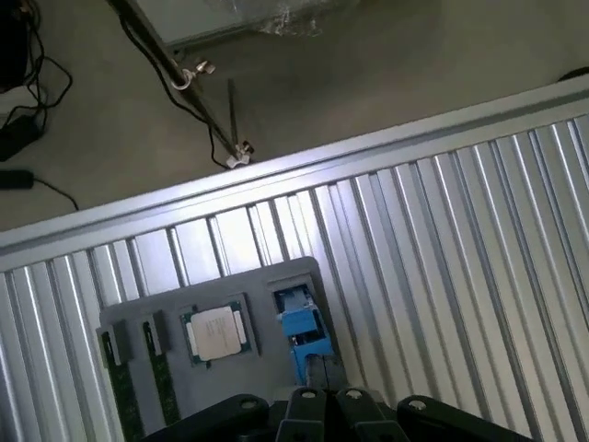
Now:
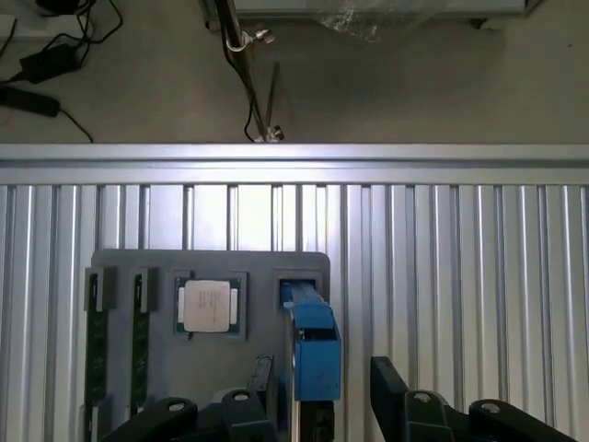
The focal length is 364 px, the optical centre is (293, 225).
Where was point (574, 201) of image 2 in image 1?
[526, 147]
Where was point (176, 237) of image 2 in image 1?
[171, 277]
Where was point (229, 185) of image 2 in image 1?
[207, 217]
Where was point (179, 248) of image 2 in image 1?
[177, 286]
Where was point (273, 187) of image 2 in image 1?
[248, 208]
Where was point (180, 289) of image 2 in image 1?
[187, 324]
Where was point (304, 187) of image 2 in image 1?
[276, 200]
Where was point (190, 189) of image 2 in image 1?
[172, 230]
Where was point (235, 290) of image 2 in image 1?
[237, 312]
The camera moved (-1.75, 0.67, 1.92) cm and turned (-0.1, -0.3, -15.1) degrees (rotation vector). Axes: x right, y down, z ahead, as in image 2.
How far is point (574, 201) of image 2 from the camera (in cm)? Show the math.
In image 1: (526, 147)
Lens distortion: small
Without the rotation = (526, 147) rotated by (0.1, 0.3, 15.1) degrees = (541, 210)
Parallax in x = 541 - 574 = -33 px
Pixels from centre = 541 - 293 = 248 px
Depth = (focal length × move right - pixels from centre × move ahead) / parallax = (364 × (-1.75) - 248 × 1.92) / (-33) = (-637 - 476.16) / (-33) = -1113.16 / (-33) = 33.7 cm
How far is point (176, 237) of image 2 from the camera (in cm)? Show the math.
In image 1: (171, 277)
Lens distortion: small
Without the rotation = (171, 277) rotated by (0.1, 0.3, 15.1) degrees = (164, 243)
Parallax in x = 164 - 176 = -12 px
Pixels from centre = 164 - 293 = -129 px
Depth = (focal length × move right - pixels from centre × move ahead) / parallax = (364 × (-1.75) - (-129) × 1.92) / (-12) = (-637 - (-247.68)) / (-12) = -389.32 / (-12) = 32.4 cm
